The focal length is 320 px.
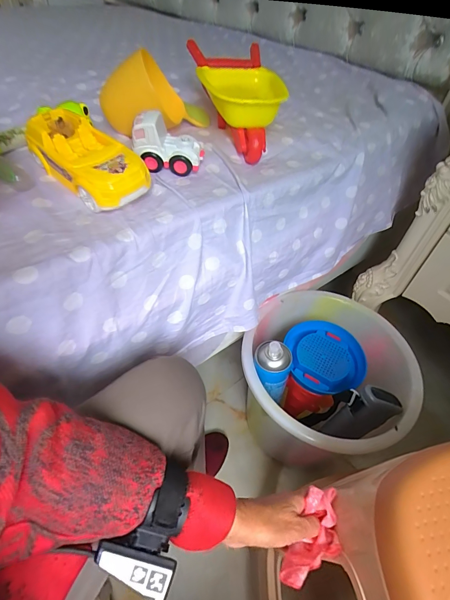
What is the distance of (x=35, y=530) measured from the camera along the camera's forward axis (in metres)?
0.252

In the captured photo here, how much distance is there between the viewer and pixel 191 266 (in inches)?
17.03

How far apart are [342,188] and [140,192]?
14.32 inches

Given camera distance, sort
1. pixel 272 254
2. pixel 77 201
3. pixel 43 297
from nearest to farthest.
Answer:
pixel 43 297, pixel 77 201, pixel 272 254

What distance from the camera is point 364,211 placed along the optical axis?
0.619 m

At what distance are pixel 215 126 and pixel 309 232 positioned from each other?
24.4 cm

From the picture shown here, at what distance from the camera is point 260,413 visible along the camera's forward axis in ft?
2.418

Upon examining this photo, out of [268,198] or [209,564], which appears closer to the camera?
[268,198]

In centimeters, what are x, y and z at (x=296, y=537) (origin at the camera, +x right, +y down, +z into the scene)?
(7.0, 23.2, 31.0)

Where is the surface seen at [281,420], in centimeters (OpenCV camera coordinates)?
(8.8, 18.9, 49.5)

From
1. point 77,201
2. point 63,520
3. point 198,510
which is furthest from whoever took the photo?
point 77,201

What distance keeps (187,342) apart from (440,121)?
0.678 meters

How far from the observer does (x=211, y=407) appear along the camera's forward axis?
2.525 feet

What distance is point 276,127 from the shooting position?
0.549 meters

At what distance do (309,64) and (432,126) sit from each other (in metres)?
0.318

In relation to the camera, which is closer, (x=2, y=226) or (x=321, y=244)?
(x=2, y=226)

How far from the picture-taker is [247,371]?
0.543m

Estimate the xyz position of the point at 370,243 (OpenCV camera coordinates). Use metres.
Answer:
(0.372, -0.145, 0.811)

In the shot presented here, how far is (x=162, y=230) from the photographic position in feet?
1.281

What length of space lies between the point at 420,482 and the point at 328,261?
40.6 cm

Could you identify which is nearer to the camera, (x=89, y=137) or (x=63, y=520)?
(x=63, y=520)

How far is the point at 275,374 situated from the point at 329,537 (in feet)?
0.782

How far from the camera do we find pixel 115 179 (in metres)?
0.359
